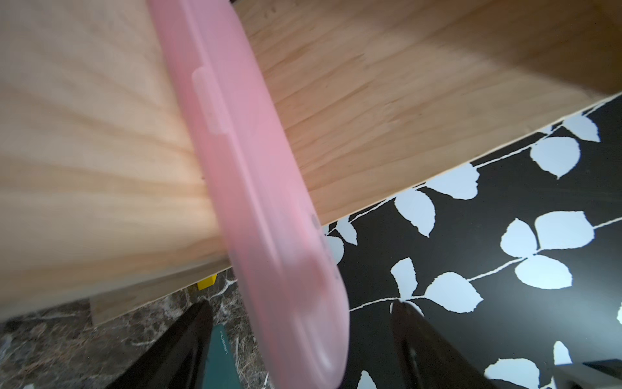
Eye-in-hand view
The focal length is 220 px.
As for point (425, 236) and point (471, 99), the farther away is point (425, 236).
The distance from the camera to point (517, 54) is 12.4 centimetres.
Comparing how far point (319, 64) and point (507, 88) are from the camera, the nearer is point (507, 88).
Of point (206, 325) and point (411, 244), the camera is closer to point (206, 325).
Measured point to point, point (507, 88) and point (411, 244) are 44.3 centimetres apart.
